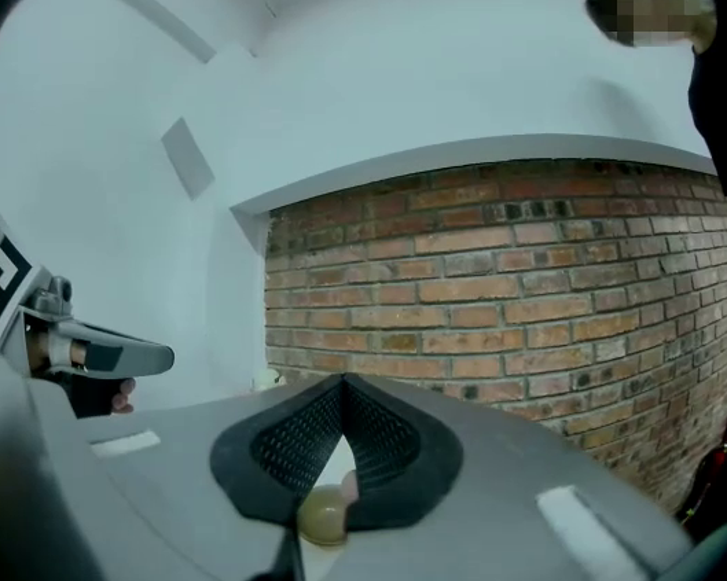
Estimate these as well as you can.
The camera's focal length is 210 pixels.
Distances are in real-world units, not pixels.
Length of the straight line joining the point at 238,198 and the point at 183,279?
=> 27.5 centimeters
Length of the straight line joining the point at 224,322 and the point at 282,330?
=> 17.3 centimeters
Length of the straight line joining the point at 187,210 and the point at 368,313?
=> 63.0 centimeters
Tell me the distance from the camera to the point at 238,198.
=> 50.1 centimeters
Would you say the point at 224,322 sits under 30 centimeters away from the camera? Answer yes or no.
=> no
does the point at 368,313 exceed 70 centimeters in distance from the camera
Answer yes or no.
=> no
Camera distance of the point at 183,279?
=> 41.3 centimeters
